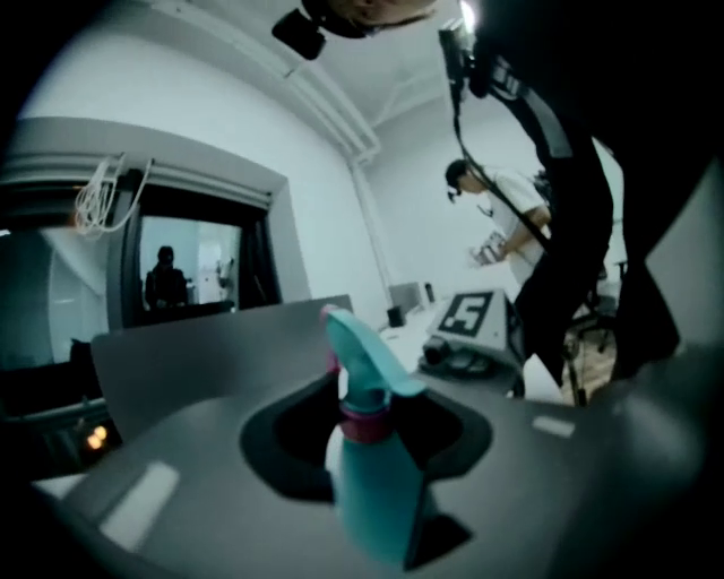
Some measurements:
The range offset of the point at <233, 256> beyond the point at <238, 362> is 62.4 centimeters.
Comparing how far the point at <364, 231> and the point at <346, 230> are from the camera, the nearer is the point at <346, 230>.
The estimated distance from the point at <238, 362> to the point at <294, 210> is 81.0 centimeters.
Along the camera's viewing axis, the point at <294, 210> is 85.6 centimeters out.
